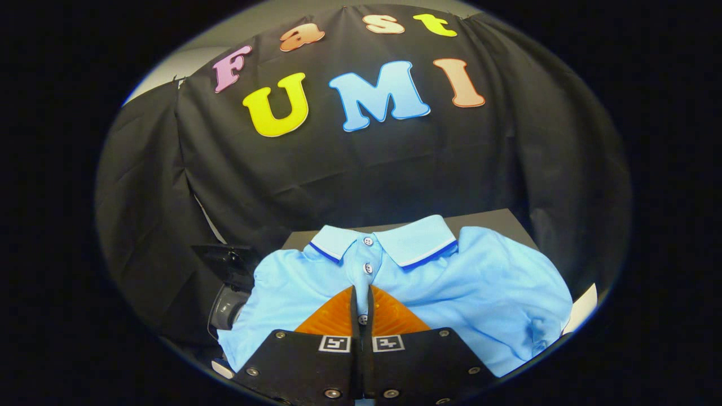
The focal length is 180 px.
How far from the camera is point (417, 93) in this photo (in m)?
0.543

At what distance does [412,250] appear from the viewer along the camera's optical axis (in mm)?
184

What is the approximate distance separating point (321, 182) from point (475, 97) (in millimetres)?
802

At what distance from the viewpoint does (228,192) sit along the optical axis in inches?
28.93

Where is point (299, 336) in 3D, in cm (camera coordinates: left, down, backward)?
(3.2, 6.9, -6.4)

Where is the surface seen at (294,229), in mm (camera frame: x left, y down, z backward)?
(375, 111, -904)

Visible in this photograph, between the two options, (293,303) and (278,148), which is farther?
(278,148)

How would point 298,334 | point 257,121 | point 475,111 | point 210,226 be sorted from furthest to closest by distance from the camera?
1. point 210,226
2. point 257,121
3. point 475,111
4. point 298,334

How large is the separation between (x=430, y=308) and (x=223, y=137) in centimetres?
101.6

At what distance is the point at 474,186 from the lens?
28.63 inches

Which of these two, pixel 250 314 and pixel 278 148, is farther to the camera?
pixel 278 148

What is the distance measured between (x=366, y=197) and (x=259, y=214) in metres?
0.558

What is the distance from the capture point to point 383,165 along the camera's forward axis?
0.735 m

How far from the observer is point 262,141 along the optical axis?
0.679 m

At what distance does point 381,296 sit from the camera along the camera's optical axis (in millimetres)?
124

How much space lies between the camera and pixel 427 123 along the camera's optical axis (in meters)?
0.608

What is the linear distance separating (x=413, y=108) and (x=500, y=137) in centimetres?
40.8

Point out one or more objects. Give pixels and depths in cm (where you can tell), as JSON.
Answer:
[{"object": "light blue polo shirt", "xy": [479, 287], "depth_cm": 12.6}, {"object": "creased black cloth wall", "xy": [361, 169], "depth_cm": 75.5}, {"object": "pale grey wall", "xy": [186, 59]}, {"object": "dark tabletop", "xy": [502, 217], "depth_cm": 21.0}]
